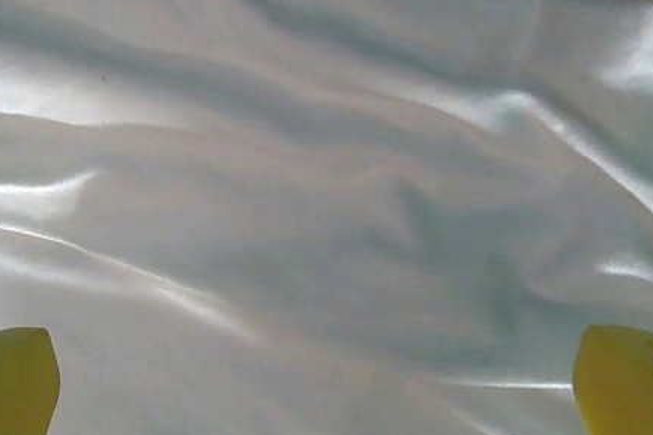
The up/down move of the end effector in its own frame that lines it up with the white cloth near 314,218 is 4 cm down.
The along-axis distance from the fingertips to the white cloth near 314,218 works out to 10 cm.
